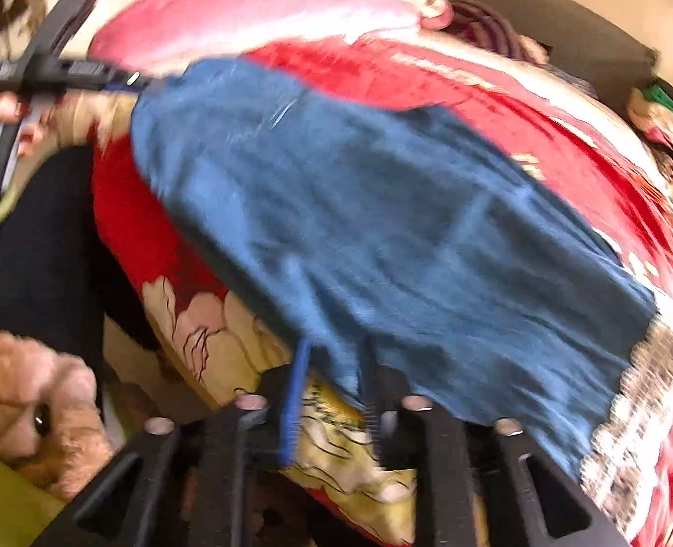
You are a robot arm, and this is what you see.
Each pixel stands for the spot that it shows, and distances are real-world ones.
* **Distance (point (538, 198), point (365, 502)):** 235 millimeters.
* **depth excess of point (538, 198) over point (365, 502):** 76 millimeters.
* **closest between point (222, 196) and point (223, 93):** Point (222, 196).
* **range to point (315, 114):** 225 millimeters.
* **point (392, 184) distance from lens:** 180 millimeters.
* **camera-to-point (461, 372) distance:** 125 millimeters.
